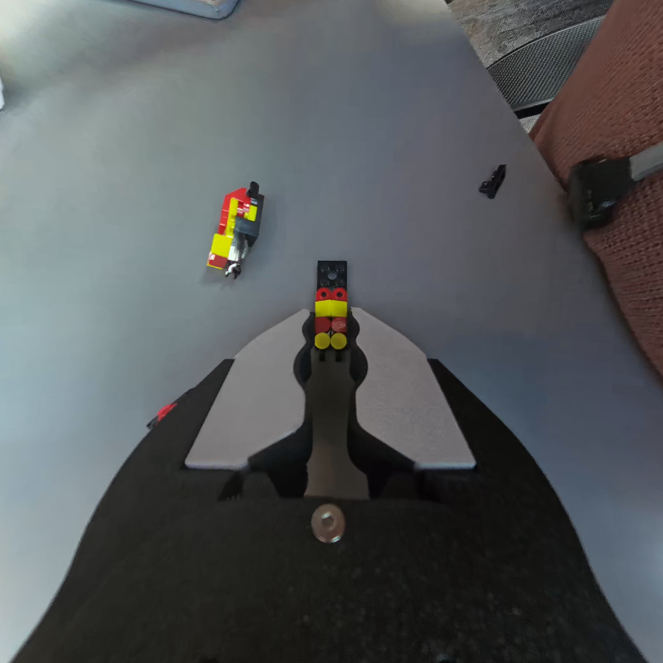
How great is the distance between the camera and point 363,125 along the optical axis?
0.173 meters

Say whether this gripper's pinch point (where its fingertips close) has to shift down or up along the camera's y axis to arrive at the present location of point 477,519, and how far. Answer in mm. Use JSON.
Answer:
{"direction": "down", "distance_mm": 45}

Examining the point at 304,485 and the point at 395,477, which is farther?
the point at 304,485

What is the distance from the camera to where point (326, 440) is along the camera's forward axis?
137 mm

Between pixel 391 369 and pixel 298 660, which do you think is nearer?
pixel 298 660

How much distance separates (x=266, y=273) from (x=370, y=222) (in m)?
0.066

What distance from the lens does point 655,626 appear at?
0.372ft

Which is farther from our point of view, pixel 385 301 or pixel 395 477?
pixel 385 301

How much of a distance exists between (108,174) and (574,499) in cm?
31.0

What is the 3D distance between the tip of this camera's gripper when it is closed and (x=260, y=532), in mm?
106

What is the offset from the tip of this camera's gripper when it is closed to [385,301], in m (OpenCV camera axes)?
(0.030, -0.007, 0.005)

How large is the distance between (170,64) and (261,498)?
0.273m

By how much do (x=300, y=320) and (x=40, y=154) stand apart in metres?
0.220

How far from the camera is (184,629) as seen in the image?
39 millimetres

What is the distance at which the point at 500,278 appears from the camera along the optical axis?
14.8 cm

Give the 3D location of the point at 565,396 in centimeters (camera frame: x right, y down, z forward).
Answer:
(11.3, 3.1, 13.4)

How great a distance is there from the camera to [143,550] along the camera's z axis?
0.047 metres

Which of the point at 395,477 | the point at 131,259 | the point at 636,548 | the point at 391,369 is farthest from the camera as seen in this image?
the point at 131,259

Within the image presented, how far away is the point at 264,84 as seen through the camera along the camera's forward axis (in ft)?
0.602

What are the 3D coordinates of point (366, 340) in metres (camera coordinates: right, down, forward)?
(0.013, 0.003, 0.103)

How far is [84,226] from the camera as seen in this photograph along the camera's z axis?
0.169 meters

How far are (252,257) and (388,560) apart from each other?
0.150 m

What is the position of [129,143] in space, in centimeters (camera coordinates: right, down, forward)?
(-13.1, -12.1, 18.0)

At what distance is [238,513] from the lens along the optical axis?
51 mm

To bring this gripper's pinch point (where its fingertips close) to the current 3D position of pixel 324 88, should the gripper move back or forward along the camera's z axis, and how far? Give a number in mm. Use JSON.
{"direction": "forward", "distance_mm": 36}

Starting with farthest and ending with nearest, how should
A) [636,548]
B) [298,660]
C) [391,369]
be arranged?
[636,548] → [391,369] → [298,660]

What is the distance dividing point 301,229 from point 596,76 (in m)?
0.158
